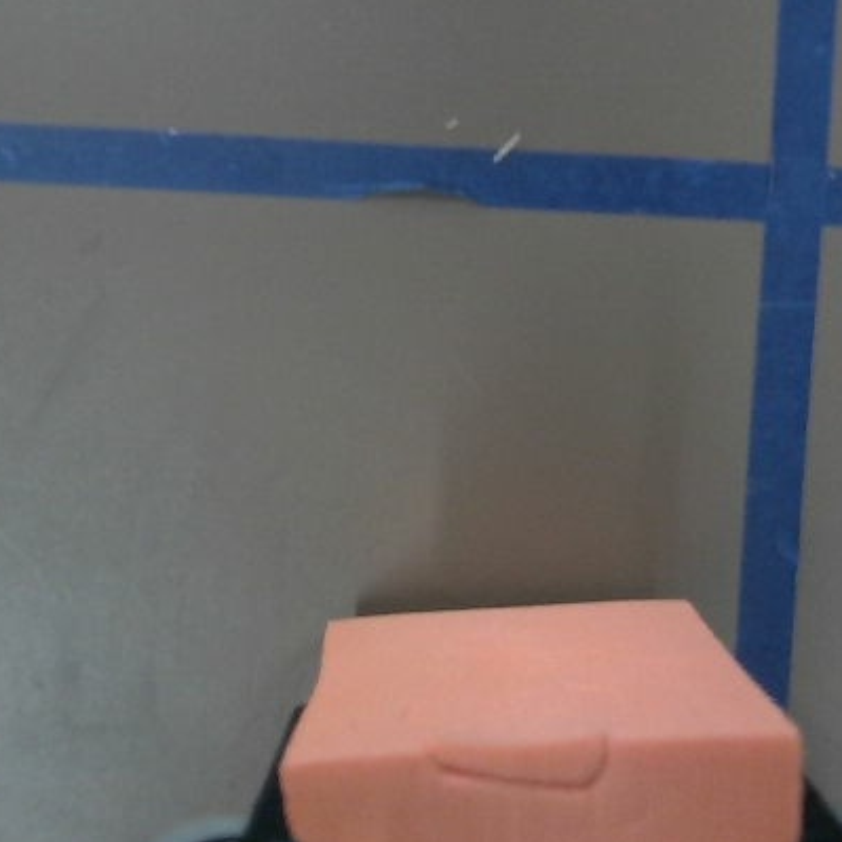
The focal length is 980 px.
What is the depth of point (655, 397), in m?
0.17
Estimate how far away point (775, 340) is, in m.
0.17
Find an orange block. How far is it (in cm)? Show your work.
Position in the image: (562, 754)
Endpoints: (285, 752), (800, 752)
Span in pixels = 800 - 285 = 515 px
True span ~ 6.0 cm
Depth = focal length * true span / span in pixels = 980 * 6.0 / 515 = 11.4 cm
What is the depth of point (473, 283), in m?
0.17
